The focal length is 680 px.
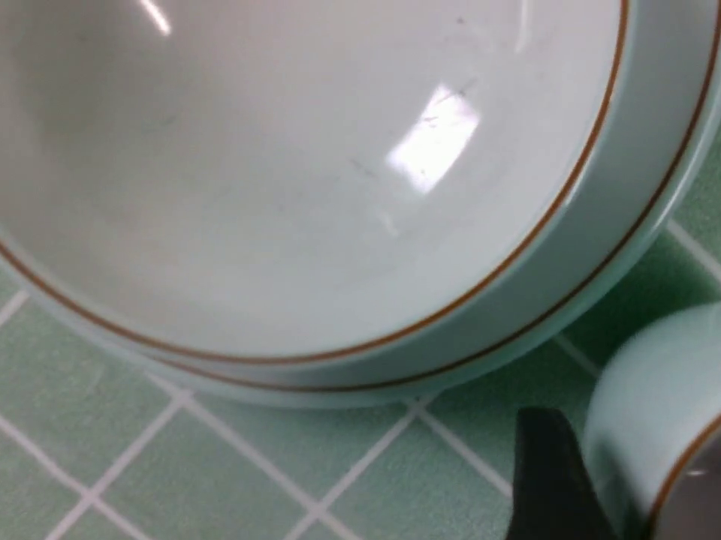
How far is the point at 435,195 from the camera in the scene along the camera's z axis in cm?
16.1

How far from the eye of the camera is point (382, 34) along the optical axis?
0.158 meters

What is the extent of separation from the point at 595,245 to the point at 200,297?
9.2 centimetres

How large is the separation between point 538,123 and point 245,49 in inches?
2.74

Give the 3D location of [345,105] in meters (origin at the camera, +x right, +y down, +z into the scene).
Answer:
(-0.003, -0.039, 0.162)

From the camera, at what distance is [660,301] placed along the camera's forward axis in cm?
16.7

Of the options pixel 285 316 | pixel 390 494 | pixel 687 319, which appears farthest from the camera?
pixel 390 494

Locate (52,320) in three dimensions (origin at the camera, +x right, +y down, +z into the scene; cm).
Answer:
(-7.9, 1.3, 18.5)

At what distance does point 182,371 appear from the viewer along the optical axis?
178mm

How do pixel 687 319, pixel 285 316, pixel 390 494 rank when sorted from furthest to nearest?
pixel 390 494 → pixel 285 316 → pixel 687 319

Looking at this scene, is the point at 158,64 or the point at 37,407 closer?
the point at 158,64

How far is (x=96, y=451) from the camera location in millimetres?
190

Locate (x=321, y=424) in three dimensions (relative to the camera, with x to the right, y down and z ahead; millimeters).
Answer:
(-10, 41, 182)

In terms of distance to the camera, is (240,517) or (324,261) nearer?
(324,261)

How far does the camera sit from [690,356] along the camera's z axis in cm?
11.4

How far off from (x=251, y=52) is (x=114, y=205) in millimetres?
48

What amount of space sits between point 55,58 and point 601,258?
5.22 inches

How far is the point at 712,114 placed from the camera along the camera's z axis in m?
0.140

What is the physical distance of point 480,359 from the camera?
0.155m

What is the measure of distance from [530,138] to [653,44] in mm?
32

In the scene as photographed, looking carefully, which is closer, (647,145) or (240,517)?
(647,145)

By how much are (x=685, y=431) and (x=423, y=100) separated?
94 mm

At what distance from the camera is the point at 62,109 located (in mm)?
166
